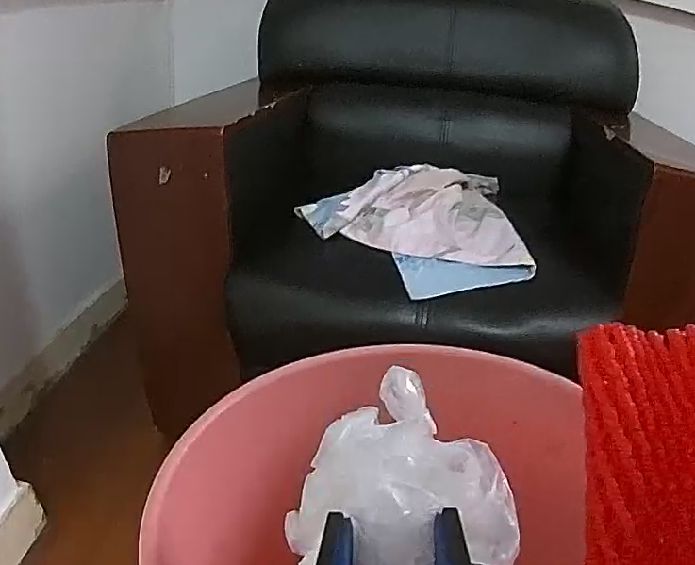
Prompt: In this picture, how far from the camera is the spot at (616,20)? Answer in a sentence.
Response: The distance from the camera to the spot at (616,20) is 1.11 m.

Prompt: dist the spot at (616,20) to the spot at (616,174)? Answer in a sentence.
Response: The vector from the spot at (616,20) to the spot at (616,174) has a length of 0.57 m.

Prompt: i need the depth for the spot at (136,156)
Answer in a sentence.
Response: The estimated depth of the spot at (136,156) from the camera is 0.76 m.

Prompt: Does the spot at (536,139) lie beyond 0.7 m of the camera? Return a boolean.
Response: True

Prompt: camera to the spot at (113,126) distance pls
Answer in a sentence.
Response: Along the camera's viewing axis, the spot at (113,126) is 1.30 m out.

